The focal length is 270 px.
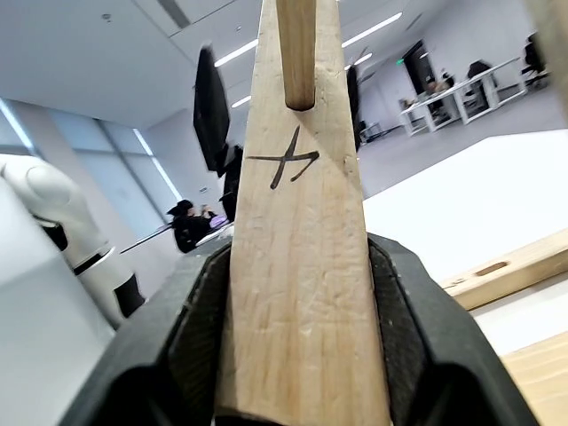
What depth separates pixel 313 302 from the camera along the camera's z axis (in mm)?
75

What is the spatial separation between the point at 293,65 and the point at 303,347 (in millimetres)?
94

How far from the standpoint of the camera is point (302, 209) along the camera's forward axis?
0.293 feet

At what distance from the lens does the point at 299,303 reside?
0.07 metres

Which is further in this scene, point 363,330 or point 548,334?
point 548,334

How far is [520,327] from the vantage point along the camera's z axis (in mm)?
213

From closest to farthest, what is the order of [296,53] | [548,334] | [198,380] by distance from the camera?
[198,380] → [296,53] → [548,334]

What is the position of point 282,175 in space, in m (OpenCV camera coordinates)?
(-0.004, -0.018, 0.095)

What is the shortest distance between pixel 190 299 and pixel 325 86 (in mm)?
96

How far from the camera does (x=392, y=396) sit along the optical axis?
0.06 m

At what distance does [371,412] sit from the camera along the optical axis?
2.50 inches

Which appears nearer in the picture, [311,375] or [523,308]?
[311,375]

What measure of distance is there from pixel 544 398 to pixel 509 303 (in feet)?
0.31

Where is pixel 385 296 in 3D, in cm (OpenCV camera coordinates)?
(2.4, 1.8, 7.0)

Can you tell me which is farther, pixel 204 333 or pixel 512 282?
pixel 512 282

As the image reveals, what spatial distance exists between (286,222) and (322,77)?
67 mm

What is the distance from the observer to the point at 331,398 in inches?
2.56

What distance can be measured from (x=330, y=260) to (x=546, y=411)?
0.19 m

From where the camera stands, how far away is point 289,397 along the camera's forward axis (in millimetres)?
66

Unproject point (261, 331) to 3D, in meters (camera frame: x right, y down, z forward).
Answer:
(-0.009, 0.028, 0.073)

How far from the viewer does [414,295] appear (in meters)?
0.06

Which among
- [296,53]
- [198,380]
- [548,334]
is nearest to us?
[198,380]

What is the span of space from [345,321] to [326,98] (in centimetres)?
8.4
